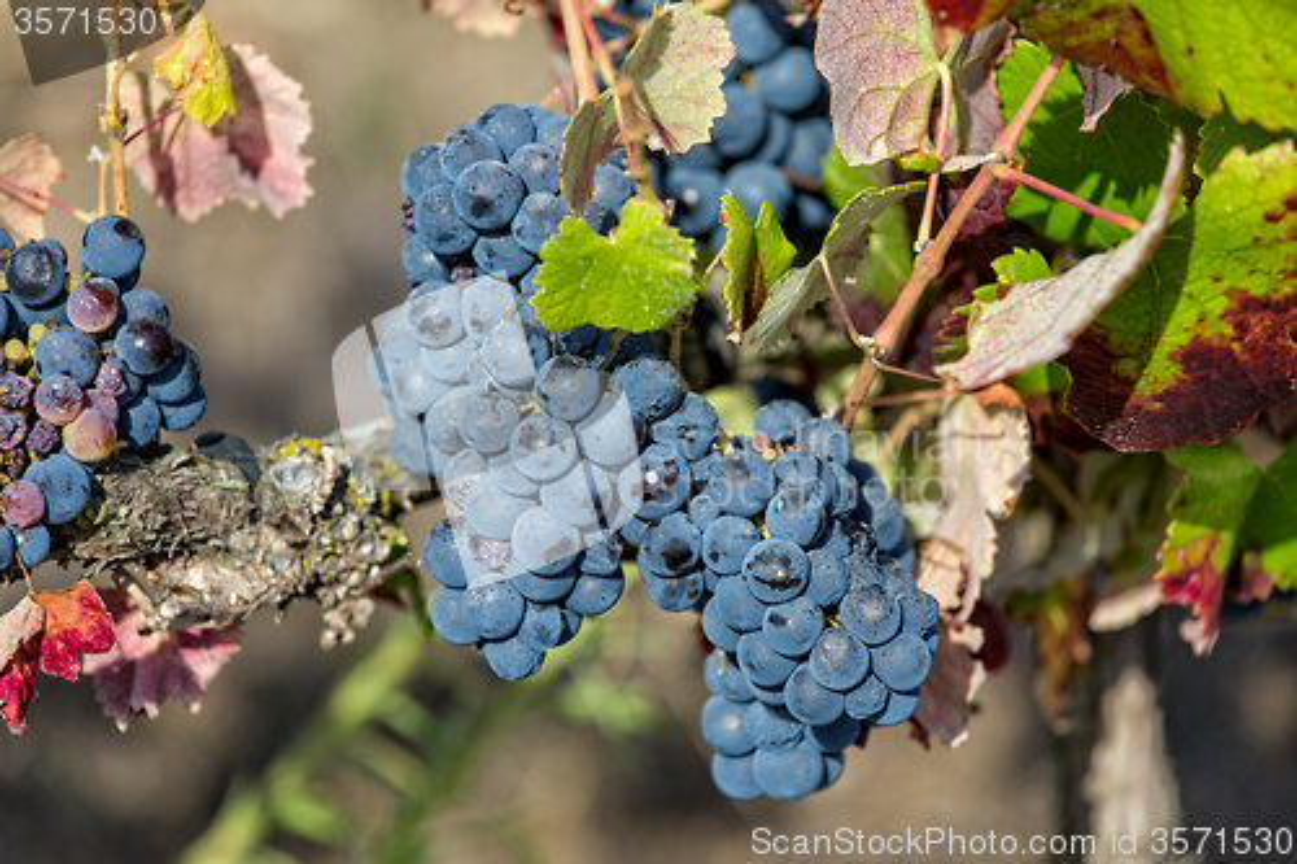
The actual distance between the grape stem at pixel <940, 250> and the yellow leaf at pixel <198, 71> is close to 180 millimetres.
The range from the camera to the yellow leaf at pixel <198, 71> is 286 millimetres.
The camera is separated from the surface at <891, 245> by 325 millimetres.
The estimated depth of the red leaf at pixel <226, 144> from the camera is 333 millimetres.
In this image, the depth of the grape stem at pixel <940, 250> is roughly 251 millimetres.
